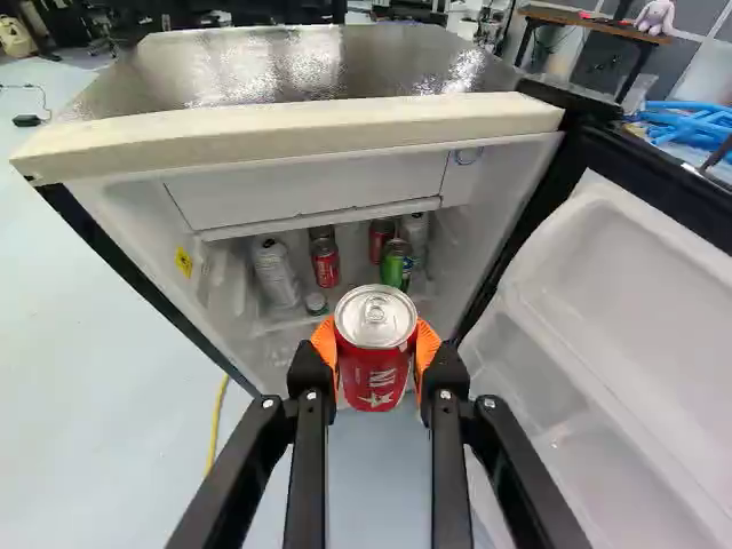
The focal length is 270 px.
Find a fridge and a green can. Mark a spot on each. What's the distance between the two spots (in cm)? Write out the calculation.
Fridge: at (575, 277), depth ≈ 28.1 cm
Green can: at (397, 262), depth ≈ 52.8 cm
Difference across the image ≈ 16.9 cm
Depth difference = 52.8 − 28.1 = 24.7 cm
Straight-line distance = √(difference across the image² + depth difference²) = √(16.9² + 24.7²) = 29.9 cm
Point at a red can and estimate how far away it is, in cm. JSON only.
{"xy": [324, 251], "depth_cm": 54.2}
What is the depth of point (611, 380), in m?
0.26
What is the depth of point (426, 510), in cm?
69.3
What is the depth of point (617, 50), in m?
2.19
